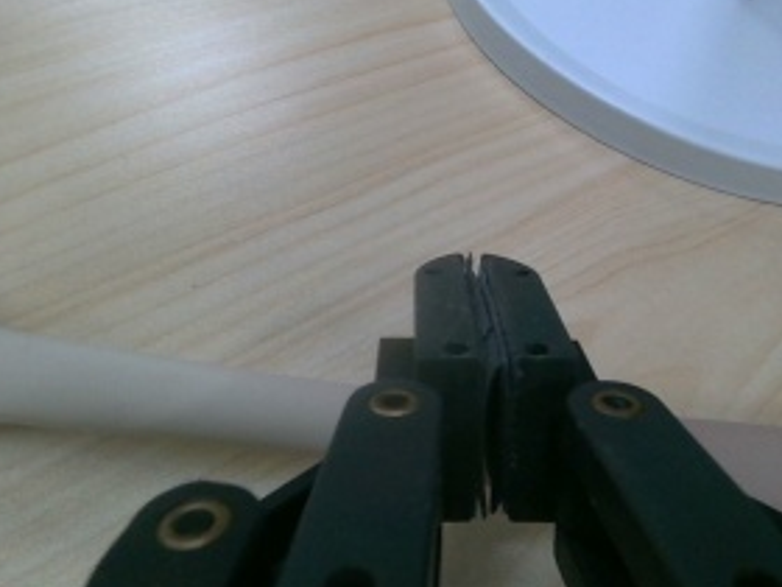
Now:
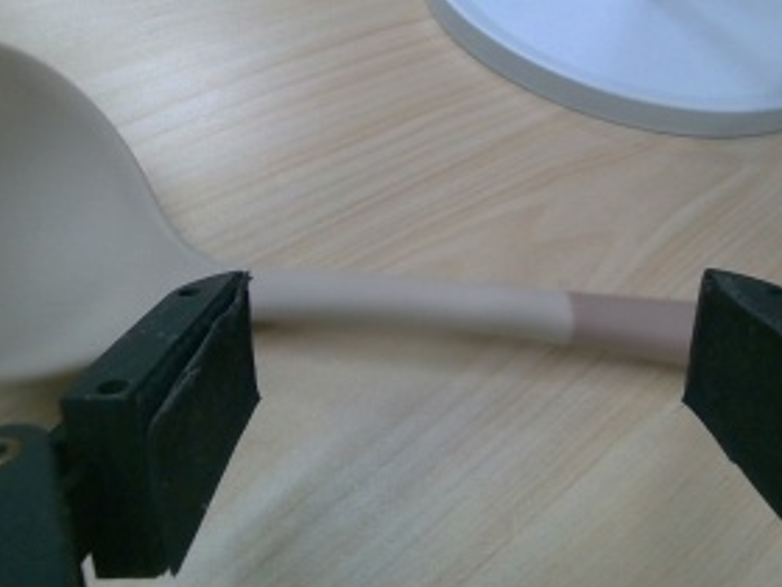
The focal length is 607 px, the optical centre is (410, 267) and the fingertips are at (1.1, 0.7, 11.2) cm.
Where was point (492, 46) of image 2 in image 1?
[532, 63]
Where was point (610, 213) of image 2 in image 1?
[696, 333]
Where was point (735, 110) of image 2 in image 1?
out of view
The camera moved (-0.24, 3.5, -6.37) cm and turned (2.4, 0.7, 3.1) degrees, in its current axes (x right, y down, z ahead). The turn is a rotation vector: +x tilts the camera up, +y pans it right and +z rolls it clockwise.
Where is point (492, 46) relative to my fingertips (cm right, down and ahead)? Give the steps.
Match in image 1: (532, 63)
Lens distortion: small
Without the rotation = (532, 63) rotated by (-2.4, -0.7, -3.1) degrees = (512, 85)
Shift in y = 85 - 46 = 39 px
Pixels from centre = 85 - 267 = -182 px
Depth = (focal length × move down - pixels from centre × move ahead) / shift = (607 × 3.5 - (-182) × (-6.37)) / 39 = (2124.5 - 1159.34) / 39 = 965.16 / 39 = 24.7 cm
Right of the camera = (x - centre x) × depth / focal length = (492 - 410) × 24.7 / 607 = 3.3 cm
Down from the camera = (y - centre y) × depth / focal length = (46 - 267) × 24.7 / 607 = -9.0 cm
From the fingertips = (right, down, depth) - fingertips = (3.3, -9.0, 24.7) - (1.1, 0.7, 11.2) = (2.2, -9.7, 13.5) cm
Between the fingers? no
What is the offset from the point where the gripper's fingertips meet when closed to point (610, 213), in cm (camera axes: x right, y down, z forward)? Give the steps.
Match in image 1: (696, 333)
Lens distortion: small
Without the rotation = (696, 333) rotated by (-2.4, -0.7, -3.1) degrees = (692, 343)
Shift in y = 343 - 213 = 130 px
Pixels from centre = 343 - 267 = 76 px
Depth = (focal length × move down - pixels from centre × move ahead) / shift = (607 × 3.5 - 76 × (-6.37)) / 130 = (2124.5 - (-484.12)) / 130 = 2608.62 / 130 = 20.1 cm
Right of the camera = (x - centre x) × depth / focal length = (610 - 410) × 20.1 / 607 = 6.6 cm
Down from the camera = (y - centre y) × depth / focal length = (213 - 267) × 20.1 / 607 = -1.8 cm
From the fingertips = (right, down, depth) - fingertips = (6.6, -1.8, 20.1) - (1.1, 0.7, 11.2) = (5.5, -2.5, 8.9) cm
Between the fingers? no
